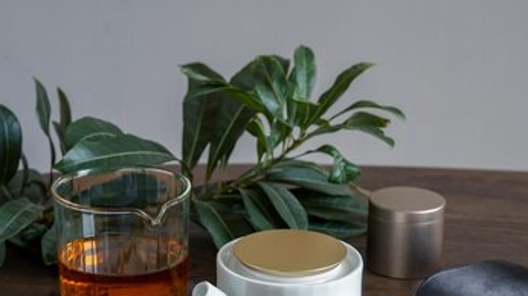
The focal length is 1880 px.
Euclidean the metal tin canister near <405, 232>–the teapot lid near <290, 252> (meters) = 0.15
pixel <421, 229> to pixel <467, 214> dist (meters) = 0.14
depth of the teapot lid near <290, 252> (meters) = 1.15
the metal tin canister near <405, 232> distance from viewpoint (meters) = 1.28
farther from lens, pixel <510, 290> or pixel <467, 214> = pixel <467, 214>
